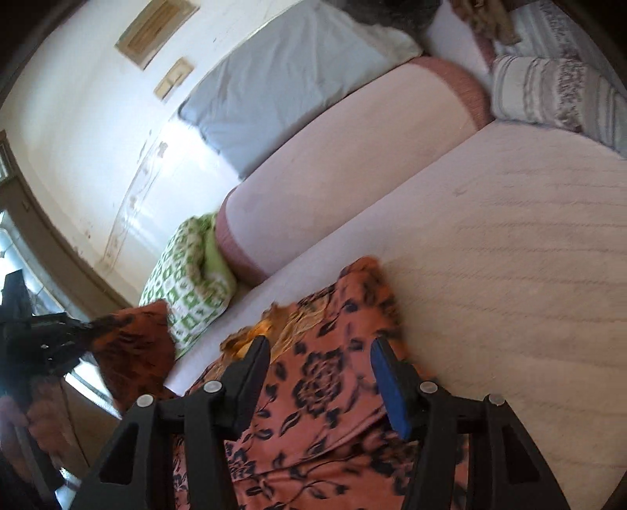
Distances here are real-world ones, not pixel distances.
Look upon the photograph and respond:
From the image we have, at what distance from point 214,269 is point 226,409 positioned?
0.579 metres

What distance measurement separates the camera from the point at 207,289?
54.4cm

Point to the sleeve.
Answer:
[133,345]

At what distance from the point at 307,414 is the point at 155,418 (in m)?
0.162

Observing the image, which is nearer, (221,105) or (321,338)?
(321,338)

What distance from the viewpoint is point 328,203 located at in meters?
0.499

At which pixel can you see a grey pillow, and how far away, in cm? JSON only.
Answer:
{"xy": [290, 79], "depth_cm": 47.3}

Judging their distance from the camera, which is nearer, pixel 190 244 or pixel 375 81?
pixel 375 81

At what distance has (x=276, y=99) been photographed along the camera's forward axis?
1.656 ft

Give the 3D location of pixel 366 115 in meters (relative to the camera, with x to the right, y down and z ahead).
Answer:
(0.108, -0.347, 0.430)

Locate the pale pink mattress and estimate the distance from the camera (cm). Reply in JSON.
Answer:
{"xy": [510, 255], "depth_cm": 17.1}

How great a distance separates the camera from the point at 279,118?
1.737ft

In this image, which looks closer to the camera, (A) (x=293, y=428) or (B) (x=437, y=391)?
(B) (x=437, y=391)

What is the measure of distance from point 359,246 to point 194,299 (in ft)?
1.316

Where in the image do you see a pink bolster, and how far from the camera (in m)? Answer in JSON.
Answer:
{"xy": [353, 157], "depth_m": 0.456}

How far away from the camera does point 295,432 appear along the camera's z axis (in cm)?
18.1

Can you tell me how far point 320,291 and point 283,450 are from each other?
0.706 feet

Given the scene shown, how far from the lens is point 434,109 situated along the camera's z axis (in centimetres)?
37.6

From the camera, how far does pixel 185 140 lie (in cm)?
68.9

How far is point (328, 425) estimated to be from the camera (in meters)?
0.169

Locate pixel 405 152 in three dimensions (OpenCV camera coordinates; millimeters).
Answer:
(182, -255, 427)

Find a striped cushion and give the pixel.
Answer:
(549, 94)
